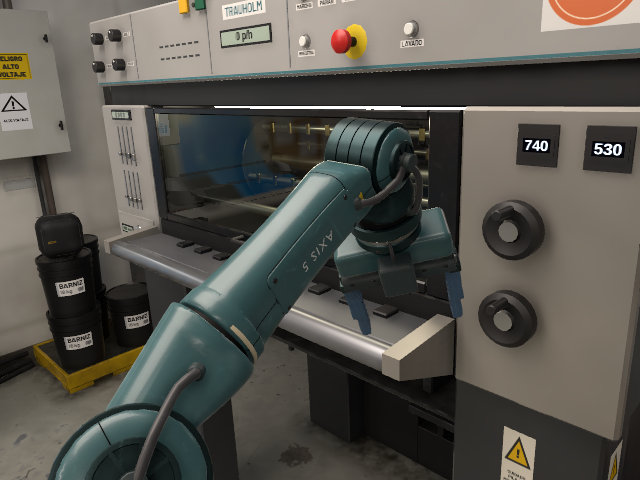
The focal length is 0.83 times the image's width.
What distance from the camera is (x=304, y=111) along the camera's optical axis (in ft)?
3.587

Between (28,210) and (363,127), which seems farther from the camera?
(28,210)

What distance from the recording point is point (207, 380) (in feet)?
1.063

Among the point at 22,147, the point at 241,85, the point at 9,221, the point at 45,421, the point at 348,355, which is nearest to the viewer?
the point at 348,355

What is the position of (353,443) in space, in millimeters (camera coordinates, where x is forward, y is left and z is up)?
(2584, -162, -983)

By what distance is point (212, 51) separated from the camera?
1257 millimetres

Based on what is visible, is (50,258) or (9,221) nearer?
(50,258)

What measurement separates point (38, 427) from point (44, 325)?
91.6cm

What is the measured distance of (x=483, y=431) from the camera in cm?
102.8

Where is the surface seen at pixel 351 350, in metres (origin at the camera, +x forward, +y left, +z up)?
(0.922, -0.054, -0.190)

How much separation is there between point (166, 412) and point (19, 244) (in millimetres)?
3555

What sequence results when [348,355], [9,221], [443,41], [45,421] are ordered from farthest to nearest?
[9,221], [45,421], [348,355], [443,41]

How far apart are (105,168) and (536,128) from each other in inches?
134.36

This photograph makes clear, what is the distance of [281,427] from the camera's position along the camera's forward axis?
2.727 m

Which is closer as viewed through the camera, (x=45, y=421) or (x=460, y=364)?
(x=460, y=364)

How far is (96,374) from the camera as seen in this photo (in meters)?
3.194

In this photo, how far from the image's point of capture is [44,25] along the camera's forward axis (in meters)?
3.020

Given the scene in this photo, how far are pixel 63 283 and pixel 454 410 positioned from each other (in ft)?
8.291

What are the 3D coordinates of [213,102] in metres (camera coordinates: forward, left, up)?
(1.361, 0.271, 0.350)

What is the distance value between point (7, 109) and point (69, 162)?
0.573 metres

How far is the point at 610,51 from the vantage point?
673 mm

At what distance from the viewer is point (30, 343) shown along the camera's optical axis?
3508mm

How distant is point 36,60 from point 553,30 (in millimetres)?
3085
